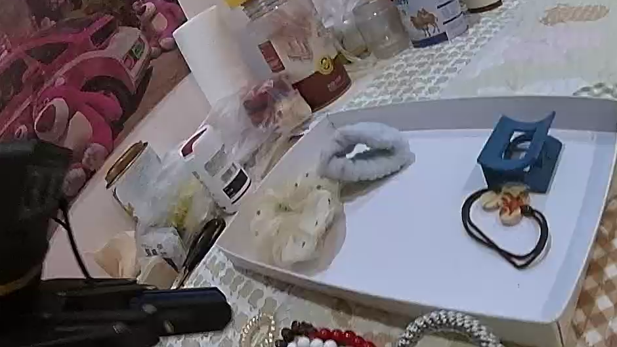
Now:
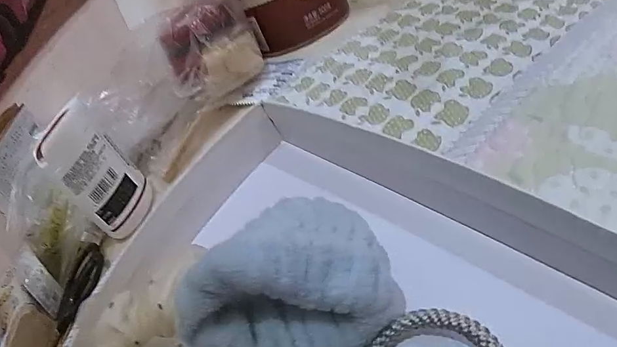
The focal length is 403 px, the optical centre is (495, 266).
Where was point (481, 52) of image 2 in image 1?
[432, 77]
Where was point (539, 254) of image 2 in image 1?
[465, 124]
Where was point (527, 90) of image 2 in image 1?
[456, 84]
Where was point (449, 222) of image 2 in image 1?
[428, 130]
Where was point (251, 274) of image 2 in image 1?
[354, 132]
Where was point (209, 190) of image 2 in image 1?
[304, 158]
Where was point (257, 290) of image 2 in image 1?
[356, 140]
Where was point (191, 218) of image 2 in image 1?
[296, 171]
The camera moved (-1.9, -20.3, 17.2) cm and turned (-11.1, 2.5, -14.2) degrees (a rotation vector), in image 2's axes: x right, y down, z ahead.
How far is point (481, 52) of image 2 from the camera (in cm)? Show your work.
Match in image 1: (432, 77)
Lens distortion: too large to triangulate
Depth: about 24.9 cm
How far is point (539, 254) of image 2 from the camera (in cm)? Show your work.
Match in image 1: (465, 124)
Lens distortion: too large to triangulate
Depth: about 16.0 cm
